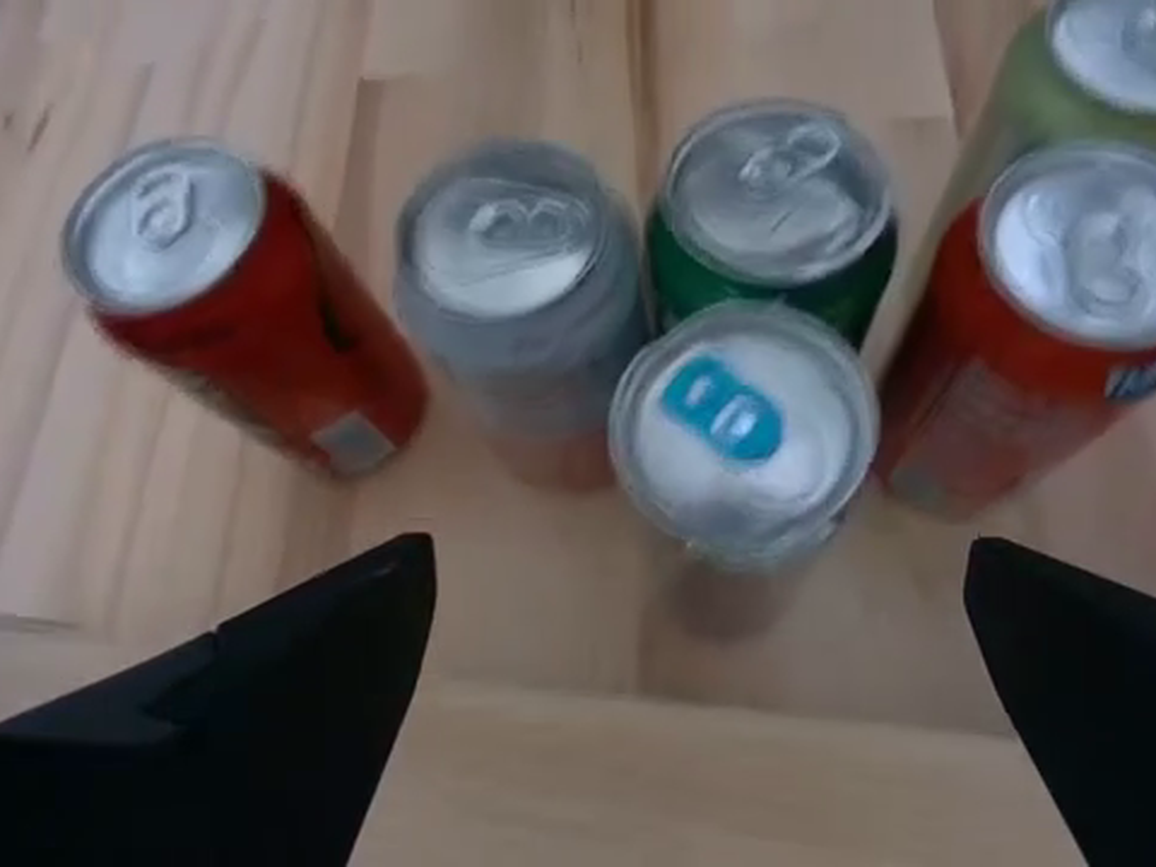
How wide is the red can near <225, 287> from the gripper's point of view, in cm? 6.1 cm wide.
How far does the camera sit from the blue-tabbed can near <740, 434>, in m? Roughly 0.156 m.
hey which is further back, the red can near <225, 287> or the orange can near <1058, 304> That's the red can.
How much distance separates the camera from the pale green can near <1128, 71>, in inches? The pale green can near <1128, 71> sits about 7.8 in away.
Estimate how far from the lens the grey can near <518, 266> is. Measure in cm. It's about 19.2 cm away.
